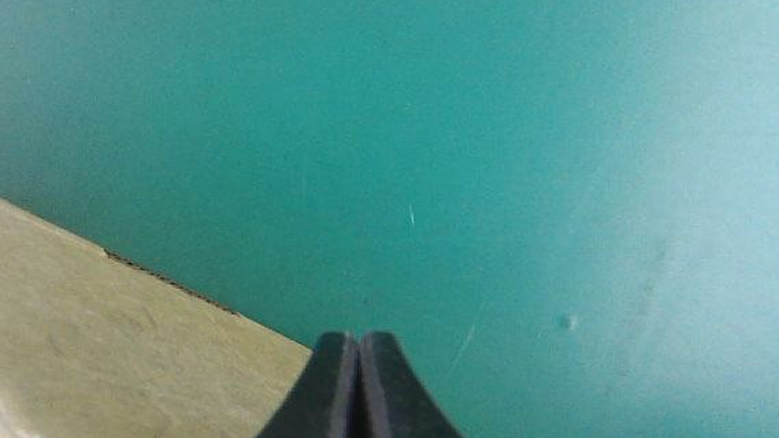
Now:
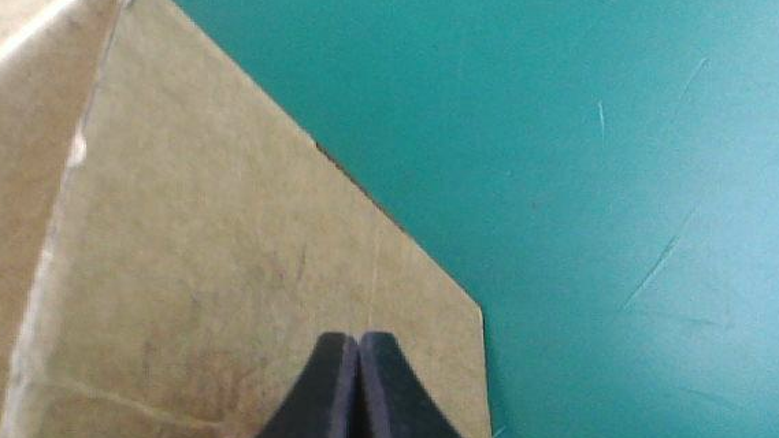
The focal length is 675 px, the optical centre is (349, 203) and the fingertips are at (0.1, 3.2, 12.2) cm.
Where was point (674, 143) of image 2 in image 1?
[472, 242]
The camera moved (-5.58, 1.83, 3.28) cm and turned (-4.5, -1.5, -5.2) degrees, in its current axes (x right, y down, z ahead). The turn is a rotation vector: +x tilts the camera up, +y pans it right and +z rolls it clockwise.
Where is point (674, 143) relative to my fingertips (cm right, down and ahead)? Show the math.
Match in image 1: (472, 242)
Lens distortion: small
Corrected for the turn = (472, 242) rotated by (4.5, 1.5, 5.2) degrees = (488, 201)
Shift in x = 488 - 674 = -186 px
Pixels from centre = 488 - 349 = 139 px
Depth = (focal length · move right - pixels from centre · move ahead) / shift = (675 · (-5.58) - 139 · 3.28) / (-186) = (-3766.5 - 455.92) / (-186) = -4222.42 / (-186) = 22.7 cm
Right of the camera = (x - centre x) · depth / focal length = (674 - 349) · 22.7 / 675 = 10.9 cm
Down from the camera = (y - centre y) · depth / focal length = (143 - 203) · 22.7 / 675 = -2.0 cm
Offset = (right, down, depth) - fingertips = (10.9, -2.0, 22.7) - (0.1, 3.2, 12.2) = (10.8, -5.2, 10.5) cm
Is that point where the fingertips would close? no
